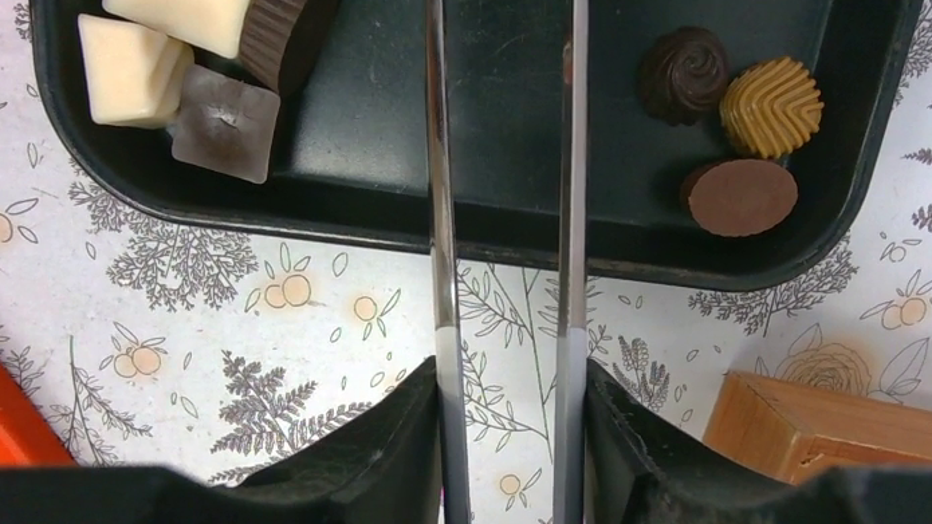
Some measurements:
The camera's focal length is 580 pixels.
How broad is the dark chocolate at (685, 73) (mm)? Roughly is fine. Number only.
28
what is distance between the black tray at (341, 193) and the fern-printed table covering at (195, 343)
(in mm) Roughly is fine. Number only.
77
